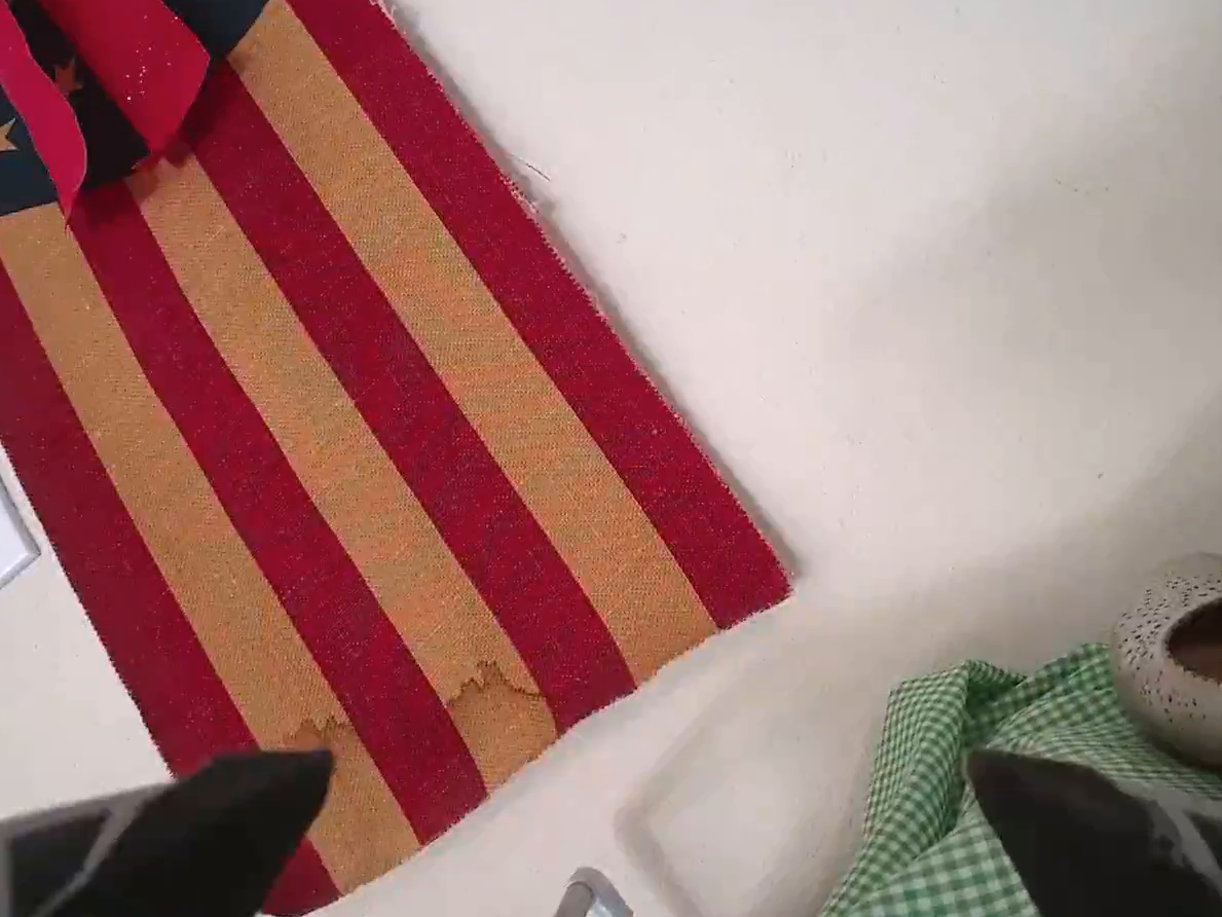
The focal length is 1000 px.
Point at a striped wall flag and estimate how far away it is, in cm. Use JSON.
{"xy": [370, 500], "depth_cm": 54.9}
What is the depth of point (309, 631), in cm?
54.4
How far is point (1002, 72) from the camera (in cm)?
53.3
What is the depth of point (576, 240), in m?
0.555
